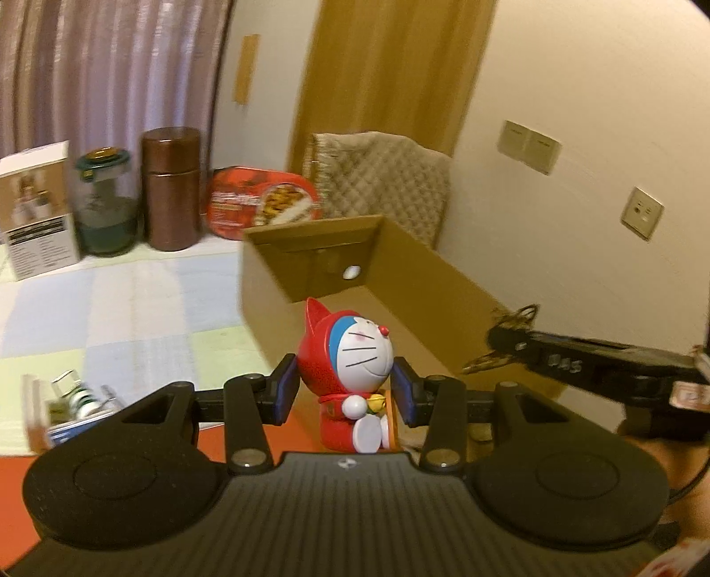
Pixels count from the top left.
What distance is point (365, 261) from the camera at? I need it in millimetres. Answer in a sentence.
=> The camera sees point (365, 261) at a depth of 509 mm.
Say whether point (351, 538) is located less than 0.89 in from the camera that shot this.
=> No
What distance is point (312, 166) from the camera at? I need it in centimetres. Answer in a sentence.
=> The distance from the camera to point (312, 166) is 64.8 cm.
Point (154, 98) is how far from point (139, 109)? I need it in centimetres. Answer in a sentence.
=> Taking depth into account, point (139, 109) and point (154, 98) are 7.3 cm apart.
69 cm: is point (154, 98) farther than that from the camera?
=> Yes
